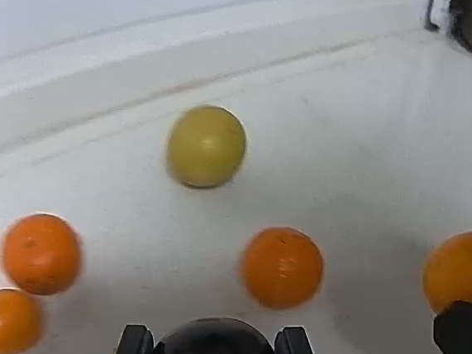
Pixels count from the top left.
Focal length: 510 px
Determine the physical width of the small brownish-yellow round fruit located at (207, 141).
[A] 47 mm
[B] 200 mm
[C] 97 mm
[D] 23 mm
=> [A] 47 mm
